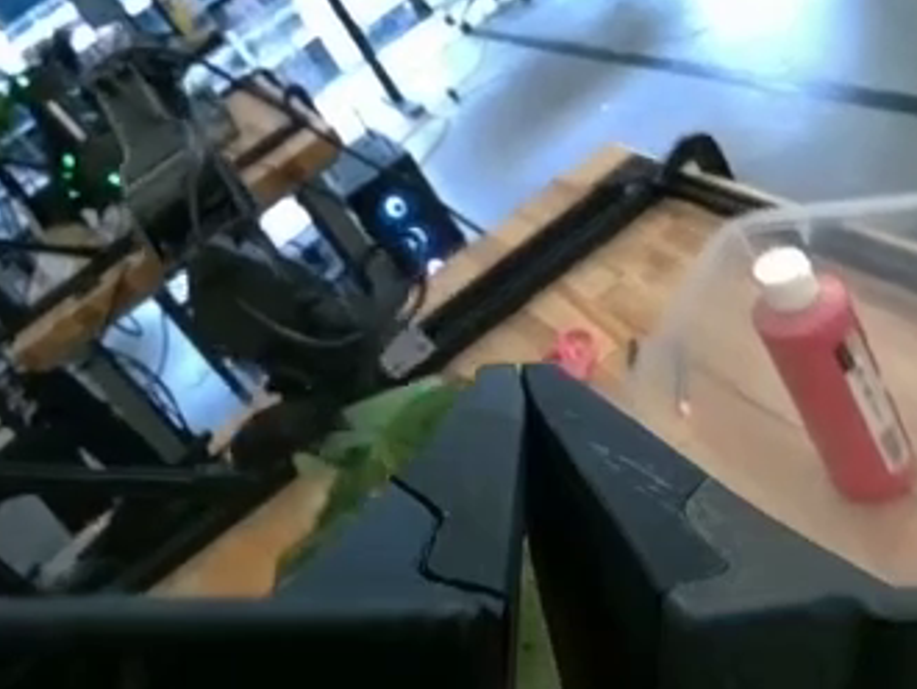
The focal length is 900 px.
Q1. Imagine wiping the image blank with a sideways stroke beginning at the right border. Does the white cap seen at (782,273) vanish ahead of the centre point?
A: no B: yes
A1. B

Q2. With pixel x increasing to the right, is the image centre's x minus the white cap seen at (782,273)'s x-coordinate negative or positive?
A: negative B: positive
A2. A

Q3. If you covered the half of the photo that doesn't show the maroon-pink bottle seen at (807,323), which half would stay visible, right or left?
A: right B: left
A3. A

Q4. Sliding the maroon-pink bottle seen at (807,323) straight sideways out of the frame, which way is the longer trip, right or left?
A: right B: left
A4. B

